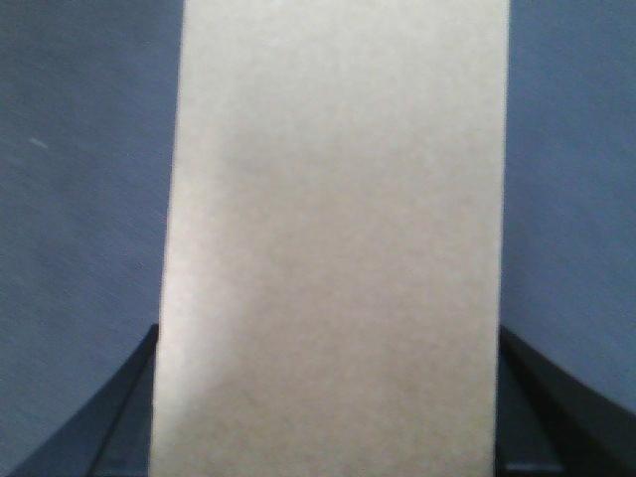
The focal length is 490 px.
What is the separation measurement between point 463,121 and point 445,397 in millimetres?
45

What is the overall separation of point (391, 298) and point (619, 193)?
248 mm

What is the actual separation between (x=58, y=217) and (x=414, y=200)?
0.268m

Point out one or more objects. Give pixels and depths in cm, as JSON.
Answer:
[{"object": "cardboard box", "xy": [339, 249], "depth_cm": 8.1}]

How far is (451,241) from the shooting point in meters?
0.081

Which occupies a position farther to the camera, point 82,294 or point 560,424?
point 82,294

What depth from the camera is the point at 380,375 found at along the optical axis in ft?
0.259

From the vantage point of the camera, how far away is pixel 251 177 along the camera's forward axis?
0.267 ft

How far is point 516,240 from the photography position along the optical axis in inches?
10.64

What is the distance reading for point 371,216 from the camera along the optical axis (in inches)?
3.16

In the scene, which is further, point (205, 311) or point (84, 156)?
point (84, 156)

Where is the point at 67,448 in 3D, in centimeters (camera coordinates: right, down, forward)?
(-3.7, 3.4, 7.4)

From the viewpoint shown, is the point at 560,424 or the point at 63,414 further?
the point at 63,414

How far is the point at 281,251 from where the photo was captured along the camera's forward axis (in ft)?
0.265

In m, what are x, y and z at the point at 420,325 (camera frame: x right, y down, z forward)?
(0.017, 0.017, 0.079)

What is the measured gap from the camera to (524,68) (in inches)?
11.46

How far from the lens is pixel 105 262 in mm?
283

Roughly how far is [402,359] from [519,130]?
240 mm
